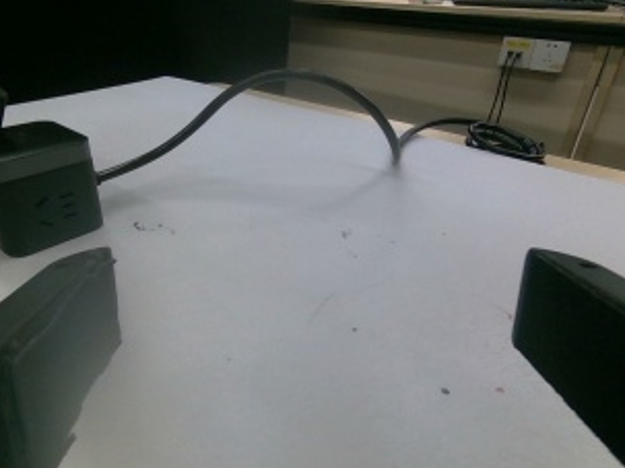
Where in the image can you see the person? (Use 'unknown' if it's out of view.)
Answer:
unknown
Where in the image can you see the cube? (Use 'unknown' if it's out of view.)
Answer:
(29, 184)
